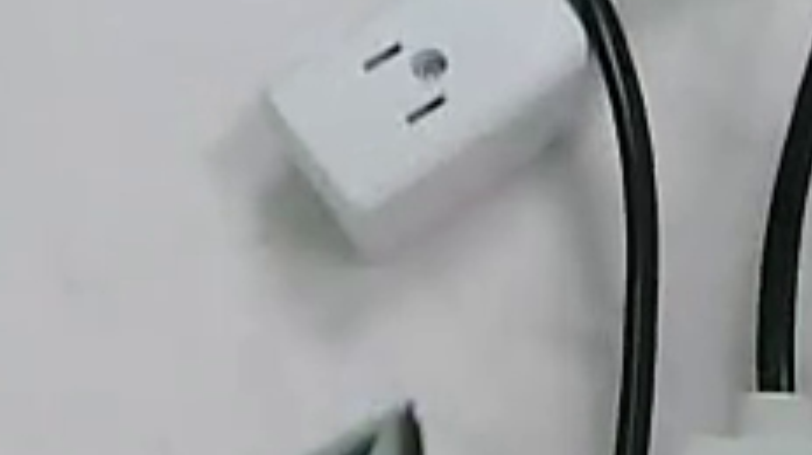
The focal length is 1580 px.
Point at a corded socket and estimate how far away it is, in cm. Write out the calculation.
Location: (414, 113)
Edges: (314, 182), (570, 4)
Apparent size = √((570 − 314)² + (182 − 4)²) = 312 px
Actual size ≈ 4.8 cm
Distance = focal length × actual size ÷ apparent size = 1580 × 4.8 ÷ 312 = 24.3 cm
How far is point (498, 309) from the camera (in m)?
0.245
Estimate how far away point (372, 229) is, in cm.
24.1
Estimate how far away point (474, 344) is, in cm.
24.3
